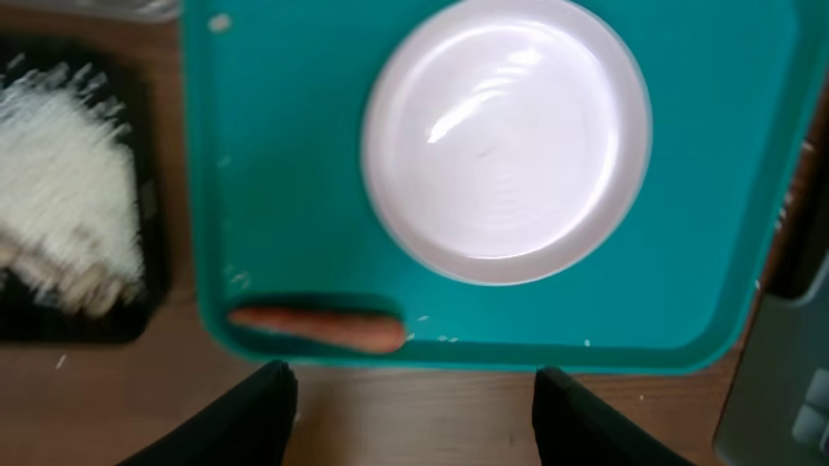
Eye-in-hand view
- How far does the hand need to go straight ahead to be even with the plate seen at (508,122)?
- Estimated 21.9 cm.
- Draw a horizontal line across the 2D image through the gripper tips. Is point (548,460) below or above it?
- In the 2D image, point (548,460) is below the gripper tips.
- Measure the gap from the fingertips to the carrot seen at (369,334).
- 20.9 cm away.
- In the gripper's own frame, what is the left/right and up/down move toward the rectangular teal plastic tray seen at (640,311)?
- To line the gripper up with the rectangular teal plastic tray seen at (640,311) in its own frame, it should move 18.0 cm to the right and 13.2 cm down.
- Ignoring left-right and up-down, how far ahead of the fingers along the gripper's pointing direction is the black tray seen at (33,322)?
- Still 16.8 cm.
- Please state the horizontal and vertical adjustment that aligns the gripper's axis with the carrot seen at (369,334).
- The in-plane displacement from the gripper axis to the carrot seen at (369,334) amounts to 3.3 cm to the left and 12.3 cm down.
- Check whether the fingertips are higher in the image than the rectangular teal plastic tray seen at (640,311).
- No.
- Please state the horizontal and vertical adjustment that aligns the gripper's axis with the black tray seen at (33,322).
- The sideways and vertical offset from the gripper's axis to the black tray seen at (33,322) is 27.4 cm to the left and 11.6 cm down.
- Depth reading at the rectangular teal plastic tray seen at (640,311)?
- It's about 33.6 cm away.
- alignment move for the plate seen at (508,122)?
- Move 6.2 cm to the right and 1.5 cm up.
